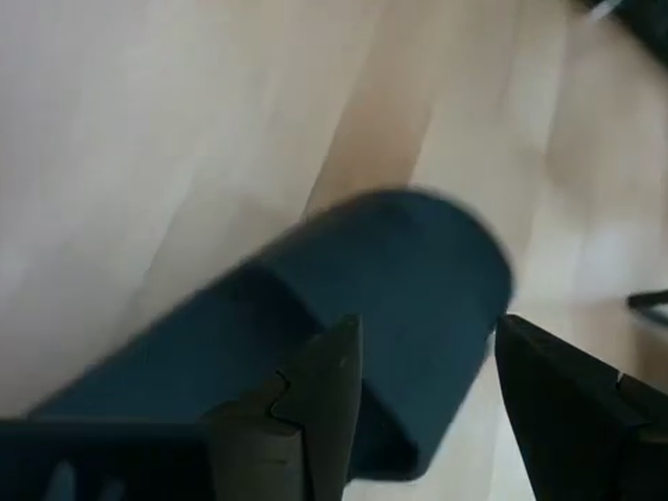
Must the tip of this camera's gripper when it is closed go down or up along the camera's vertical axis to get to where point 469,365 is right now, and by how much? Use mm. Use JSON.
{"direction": "down", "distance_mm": 25}

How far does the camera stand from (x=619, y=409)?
0.058m

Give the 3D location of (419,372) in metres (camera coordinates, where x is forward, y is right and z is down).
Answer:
(0.159, 0.031, 0.044)

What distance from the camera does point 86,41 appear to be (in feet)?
0.577

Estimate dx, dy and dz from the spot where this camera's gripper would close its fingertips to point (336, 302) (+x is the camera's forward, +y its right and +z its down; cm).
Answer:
(4.5, -2.0, -0.3)

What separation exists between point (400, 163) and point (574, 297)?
14.9cm

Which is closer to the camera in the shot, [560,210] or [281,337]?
[281,337]

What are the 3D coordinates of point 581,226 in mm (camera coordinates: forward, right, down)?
(295, 170, -17)

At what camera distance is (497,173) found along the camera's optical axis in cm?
26.6

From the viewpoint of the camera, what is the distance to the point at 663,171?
364mm

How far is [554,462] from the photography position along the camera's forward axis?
0.072 metres

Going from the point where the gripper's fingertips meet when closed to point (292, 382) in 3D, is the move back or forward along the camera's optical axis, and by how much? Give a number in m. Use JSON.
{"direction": "back", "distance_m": 0.038}

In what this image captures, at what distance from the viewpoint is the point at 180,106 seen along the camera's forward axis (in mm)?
187

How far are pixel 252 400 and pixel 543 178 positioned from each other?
0.275m

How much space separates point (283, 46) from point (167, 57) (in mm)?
53

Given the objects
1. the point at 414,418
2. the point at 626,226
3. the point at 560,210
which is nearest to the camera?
the point at 414,418

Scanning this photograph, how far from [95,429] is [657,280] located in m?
0.397

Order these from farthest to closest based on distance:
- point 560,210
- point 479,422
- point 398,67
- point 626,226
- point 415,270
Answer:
point 626,226
point 560,210
point 398,67
point 479,422
point 415,270

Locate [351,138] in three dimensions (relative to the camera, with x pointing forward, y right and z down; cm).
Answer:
(22.2, 0.9, -5.5)

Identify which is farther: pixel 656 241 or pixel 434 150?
pixel 656 241

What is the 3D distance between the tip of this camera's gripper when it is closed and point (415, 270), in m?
0.070

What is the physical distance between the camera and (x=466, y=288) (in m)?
0.187

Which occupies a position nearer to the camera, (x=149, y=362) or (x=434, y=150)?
(x=149, y=362)

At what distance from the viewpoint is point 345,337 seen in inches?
3.63

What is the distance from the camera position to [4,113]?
16.0 centimetres

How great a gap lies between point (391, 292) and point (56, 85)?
0.140m

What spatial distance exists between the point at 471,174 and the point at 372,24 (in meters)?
0.098
